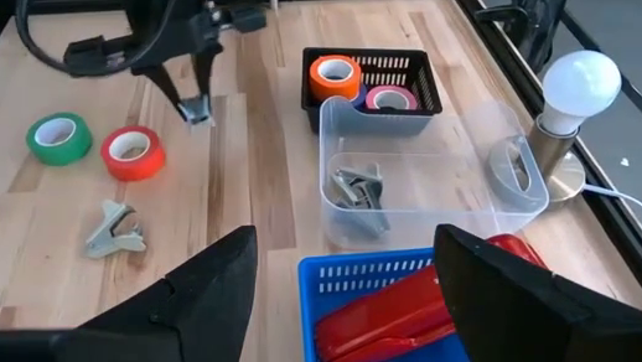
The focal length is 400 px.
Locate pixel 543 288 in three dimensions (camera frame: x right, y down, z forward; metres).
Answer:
(0.039, 0.019, 0.071)

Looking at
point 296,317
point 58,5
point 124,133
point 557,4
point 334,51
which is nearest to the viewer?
point 296,317

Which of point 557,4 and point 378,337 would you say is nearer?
point 378,337

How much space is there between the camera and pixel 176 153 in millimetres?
463

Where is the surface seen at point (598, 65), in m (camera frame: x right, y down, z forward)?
(0.233, -0.098, 0.338)

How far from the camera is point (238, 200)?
1.405 ft

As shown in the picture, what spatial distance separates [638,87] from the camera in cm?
185.2

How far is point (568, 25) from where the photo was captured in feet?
6.92

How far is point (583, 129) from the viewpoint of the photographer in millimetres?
1683

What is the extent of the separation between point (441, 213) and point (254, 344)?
0.629 feet

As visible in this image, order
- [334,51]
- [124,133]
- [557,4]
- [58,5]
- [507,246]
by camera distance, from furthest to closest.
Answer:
[557,4] → [58,5] → [334,51] → [124,133] → [507,246]

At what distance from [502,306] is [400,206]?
0.36 meters

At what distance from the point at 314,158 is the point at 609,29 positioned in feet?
7.85

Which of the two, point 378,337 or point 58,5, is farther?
point 58,5

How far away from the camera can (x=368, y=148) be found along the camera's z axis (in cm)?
47.5

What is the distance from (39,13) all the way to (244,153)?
0.46 meters

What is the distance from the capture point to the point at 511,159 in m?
0.41

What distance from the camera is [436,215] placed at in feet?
1.10

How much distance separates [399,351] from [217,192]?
9.67 inches

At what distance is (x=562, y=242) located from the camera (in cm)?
41.2

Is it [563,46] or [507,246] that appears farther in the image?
[563,46]

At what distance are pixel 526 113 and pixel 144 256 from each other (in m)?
0.48

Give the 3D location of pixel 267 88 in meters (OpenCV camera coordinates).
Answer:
(-0.072, -0.123, 0.533)
